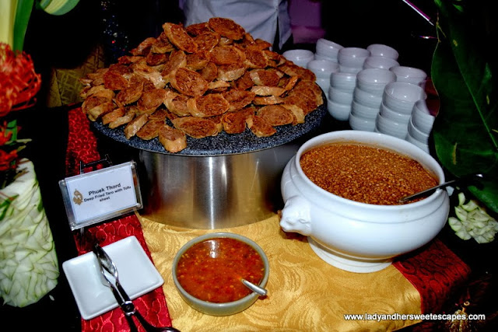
How wide is the white ceramic tureen seen at (361,221) from the gripper's point of view?
[A] 4.2 cm [B] 27.1 cm [C] 14.6 cm [D] 7.8 cm
B
Can I get the width of the menu card holder seen at (100,193)?
[A] 14.3 cm [B] 28.9 cm
A
How wide must the gripper open to fit around the white rectangular dish seen at (127,270)?
[A] 24.3 cm [B] 14.7 cm
B
